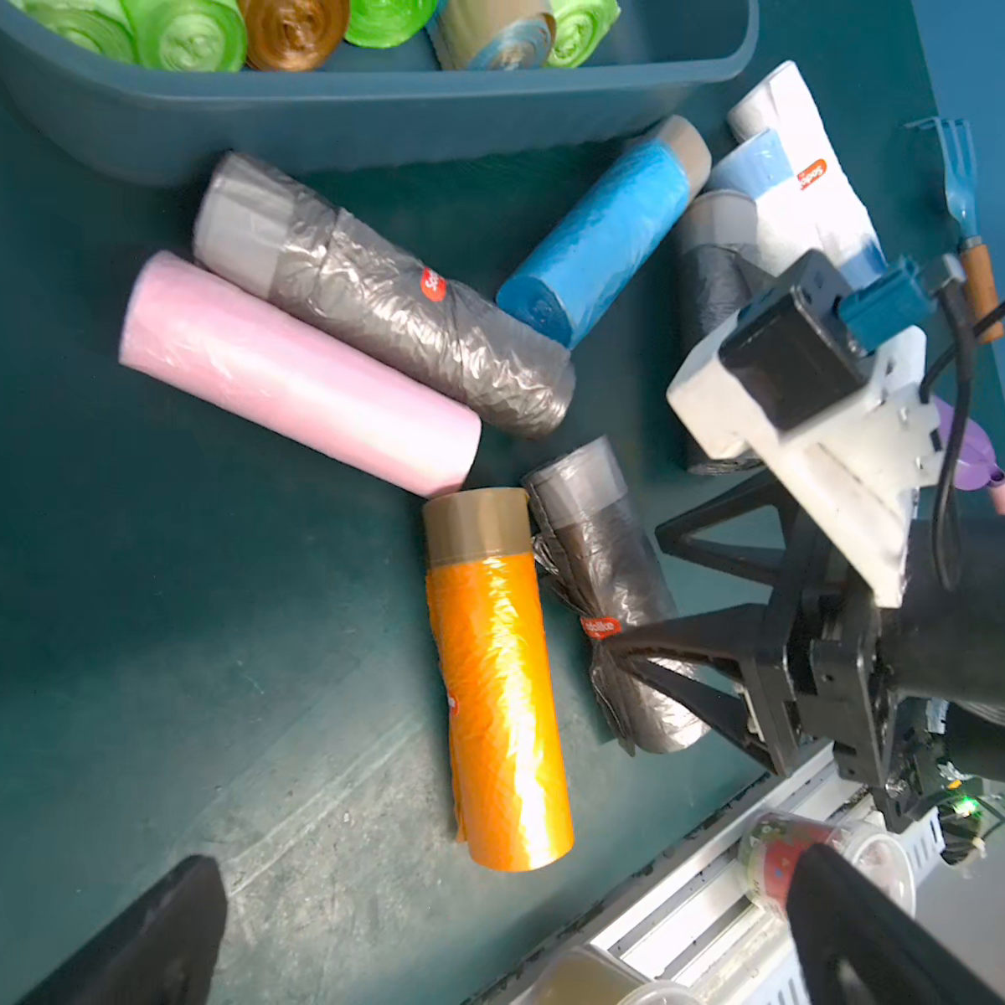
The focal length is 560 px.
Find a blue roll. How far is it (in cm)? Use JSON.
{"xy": [571, 277], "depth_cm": 26.0}
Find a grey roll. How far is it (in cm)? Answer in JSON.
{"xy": [280, 242], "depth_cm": 19.7}
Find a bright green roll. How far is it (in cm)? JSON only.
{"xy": [186, 33], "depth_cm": 19.7}
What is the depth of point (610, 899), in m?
0.291
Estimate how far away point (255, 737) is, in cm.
21.9
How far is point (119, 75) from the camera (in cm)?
15.2
